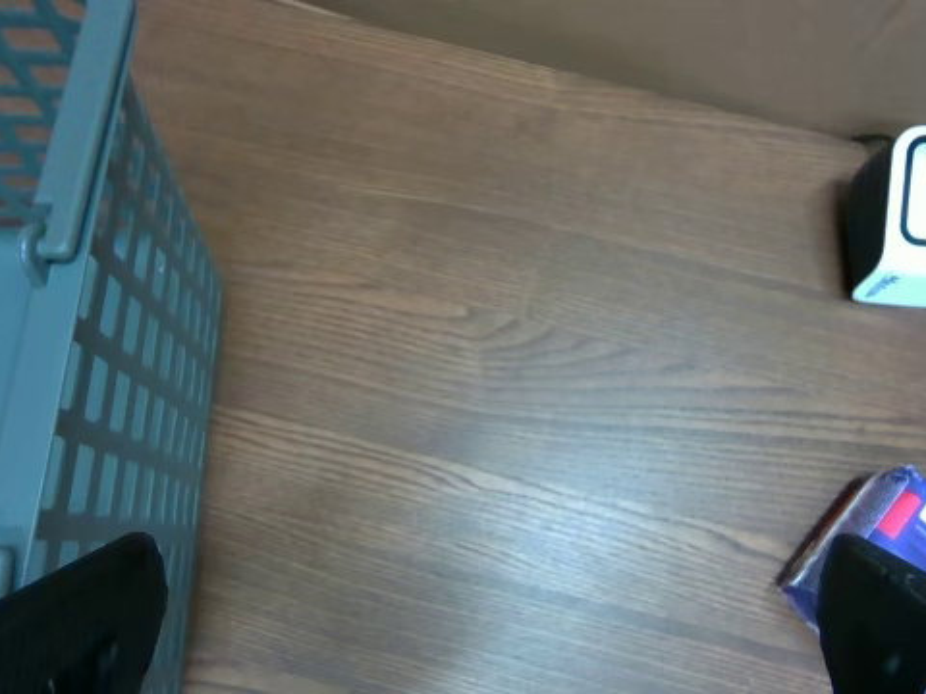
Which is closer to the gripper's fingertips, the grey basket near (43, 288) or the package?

The grey basket — that one's closer.

